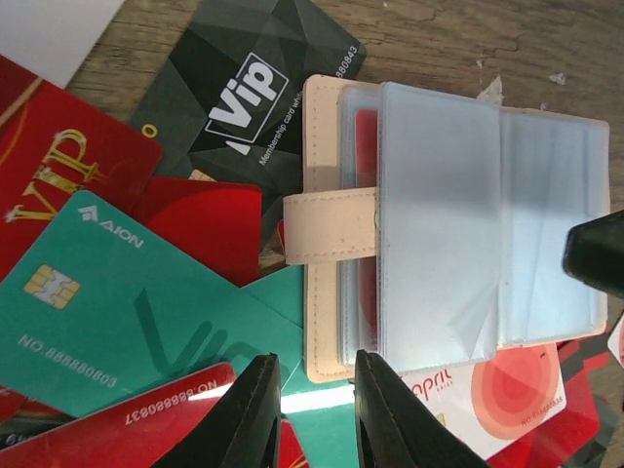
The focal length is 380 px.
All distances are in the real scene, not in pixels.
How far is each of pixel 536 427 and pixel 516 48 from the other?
174 mm

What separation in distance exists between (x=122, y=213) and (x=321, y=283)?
0.07m

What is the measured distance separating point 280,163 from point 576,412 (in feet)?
0.63

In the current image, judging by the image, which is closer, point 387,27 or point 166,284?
point 166,284

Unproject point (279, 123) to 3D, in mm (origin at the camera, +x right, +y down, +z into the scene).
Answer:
(-12, -38, 127)

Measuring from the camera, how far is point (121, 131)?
10.9cm

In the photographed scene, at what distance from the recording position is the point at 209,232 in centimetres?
11.9

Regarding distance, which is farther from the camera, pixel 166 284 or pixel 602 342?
pixel 602 342

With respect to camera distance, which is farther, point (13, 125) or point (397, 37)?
point (397, 37)

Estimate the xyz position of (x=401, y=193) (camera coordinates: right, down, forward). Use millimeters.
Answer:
(28, -14, 124)

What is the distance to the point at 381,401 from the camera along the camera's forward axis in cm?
6.8

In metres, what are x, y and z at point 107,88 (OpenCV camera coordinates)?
(-0.059, -0.043, 0.108)

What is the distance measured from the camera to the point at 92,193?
0.345 ft

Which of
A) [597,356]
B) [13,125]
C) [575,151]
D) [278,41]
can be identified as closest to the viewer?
[13,125]

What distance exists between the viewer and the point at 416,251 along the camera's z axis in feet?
0.41

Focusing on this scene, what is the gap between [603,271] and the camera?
10.8 centimetres

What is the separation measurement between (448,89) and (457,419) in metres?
0.14

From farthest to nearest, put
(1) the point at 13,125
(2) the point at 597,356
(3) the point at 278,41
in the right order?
(2) the point at 597,356, (3) the point at 278,41, (1) the point at 13,125

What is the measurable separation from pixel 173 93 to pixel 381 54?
76mm

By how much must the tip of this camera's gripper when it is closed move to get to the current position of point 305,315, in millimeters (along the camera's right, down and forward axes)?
(-4, -8, 34)

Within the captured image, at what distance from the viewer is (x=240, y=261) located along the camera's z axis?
4.84 inches

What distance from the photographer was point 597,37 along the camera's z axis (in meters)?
0.18

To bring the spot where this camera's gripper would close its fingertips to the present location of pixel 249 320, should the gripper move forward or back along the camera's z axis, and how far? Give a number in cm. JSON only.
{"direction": "forward", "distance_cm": 2.8}

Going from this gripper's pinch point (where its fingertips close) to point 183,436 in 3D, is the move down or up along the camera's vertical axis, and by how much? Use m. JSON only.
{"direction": "down", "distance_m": 0.027}

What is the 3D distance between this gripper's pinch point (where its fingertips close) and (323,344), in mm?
35

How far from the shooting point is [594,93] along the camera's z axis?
0.18 metres

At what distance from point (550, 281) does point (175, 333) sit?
15.3 centimetres
